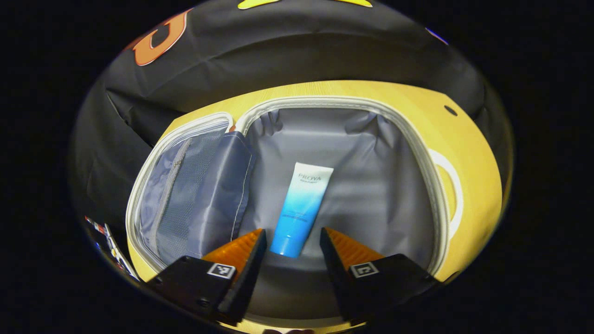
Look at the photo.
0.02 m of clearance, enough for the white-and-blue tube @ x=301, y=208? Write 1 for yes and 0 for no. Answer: 0
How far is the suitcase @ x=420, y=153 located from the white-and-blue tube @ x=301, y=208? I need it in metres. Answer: 0.147
